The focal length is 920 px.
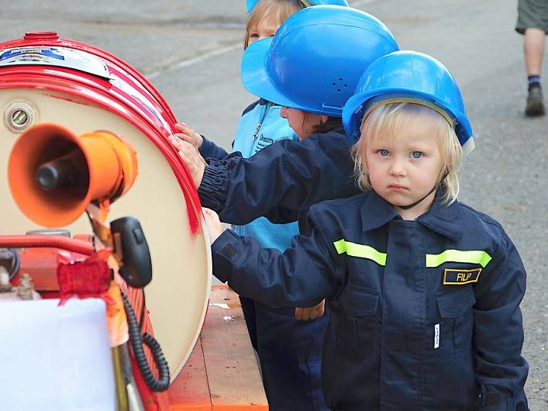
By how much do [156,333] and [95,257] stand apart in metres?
0.73

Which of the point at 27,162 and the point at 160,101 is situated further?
the point at 160,101

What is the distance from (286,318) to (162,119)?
31.9 inches

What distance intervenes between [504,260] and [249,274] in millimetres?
638

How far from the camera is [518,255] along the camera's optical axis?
2.39 m

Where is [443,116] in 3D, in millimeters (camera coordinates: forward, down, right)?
(2256, -217, 415)

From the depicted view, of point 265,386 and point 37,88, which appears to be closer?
point 37,88

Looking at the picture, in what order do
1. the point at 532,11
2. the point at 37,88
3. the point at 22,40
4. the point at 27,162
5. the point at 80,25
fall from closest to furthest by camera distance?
the point at 27,162
the point at 37,88
the point at 22,40
the point at 532,11
the point at 80,25

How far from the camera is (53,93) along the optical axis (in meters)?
2.09

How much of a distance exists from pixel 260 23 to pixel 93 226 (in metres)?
1.76

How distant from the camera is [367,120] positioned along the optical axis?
2288 millimetres

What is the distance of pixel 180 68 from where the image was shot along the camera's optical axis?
893 centimetres

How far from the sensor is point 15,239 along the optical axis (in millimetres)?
1740

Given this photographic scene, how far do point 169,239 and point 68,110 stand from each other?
1.28ft

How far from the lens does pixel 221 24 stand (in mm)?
11448

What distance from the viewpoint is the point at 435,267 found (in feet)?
7.35

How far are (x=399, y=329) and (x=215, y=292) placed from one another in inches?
42.1

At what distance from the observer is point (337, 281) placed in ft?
7.67

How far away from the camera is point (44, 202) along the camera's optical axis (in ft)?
4.93

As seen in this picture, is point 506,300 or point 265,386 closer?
point 506,300

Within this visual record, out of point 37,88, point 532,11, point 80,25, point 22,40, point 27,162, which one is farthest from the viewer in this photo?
point 80,25

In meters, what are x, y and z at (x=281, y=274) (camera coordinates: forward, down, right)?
(2.30, 0.17, 0.02)

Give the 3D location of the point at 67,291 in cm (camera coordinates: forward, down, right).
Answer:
(161, 15, -36)
